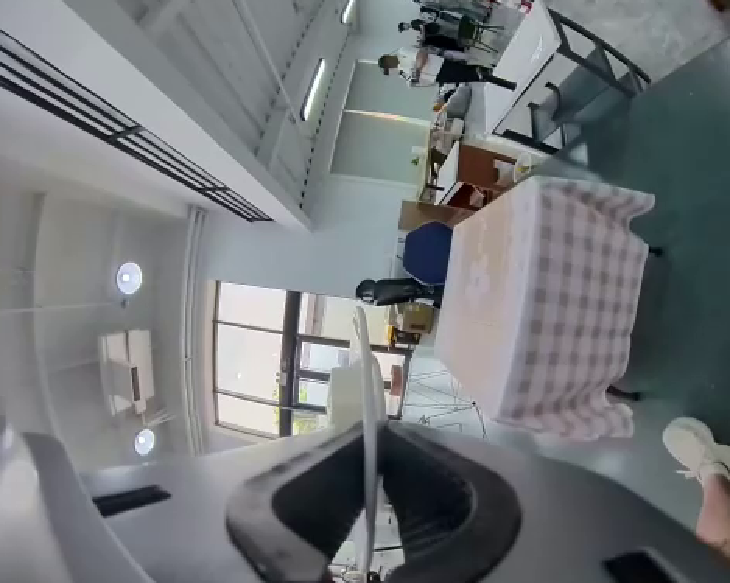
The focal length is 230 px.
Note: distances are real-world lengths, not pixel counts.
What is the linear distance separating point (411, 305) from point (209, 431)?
5.515 meters

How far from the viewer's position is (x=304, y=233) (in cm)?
443.8

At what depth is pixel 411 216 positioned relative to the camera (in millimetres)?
4243

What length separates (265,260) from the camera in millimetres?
4472

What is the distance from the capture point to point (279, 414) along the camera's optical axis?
461.4 centimetres

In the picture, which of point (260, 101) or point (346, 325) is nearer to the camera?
point (260, 101)

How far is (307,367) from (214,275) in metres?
2.736

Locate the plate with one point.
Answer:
(369, 434)

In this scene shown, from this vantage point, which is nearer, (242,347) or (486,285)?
(486,285)

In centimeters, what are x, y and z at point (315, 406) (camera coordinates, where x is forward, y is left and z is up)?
(458.3, 107.1, -240.0)

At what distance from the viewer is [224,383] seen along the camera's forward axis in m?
4.776

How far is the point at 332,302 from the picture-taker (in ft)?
15.555

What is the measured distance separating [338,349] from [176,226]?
13.763ft

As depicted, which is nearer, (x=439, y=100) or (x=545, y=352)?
(x=545, y=352)

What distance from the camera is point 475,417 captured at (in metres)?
1.855

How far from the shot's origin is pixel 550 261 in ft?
1.434

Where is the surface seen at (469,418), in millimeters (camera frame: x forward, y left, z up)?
(1955, -995, -1234)

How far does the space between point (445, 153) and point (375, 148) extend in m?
1.438
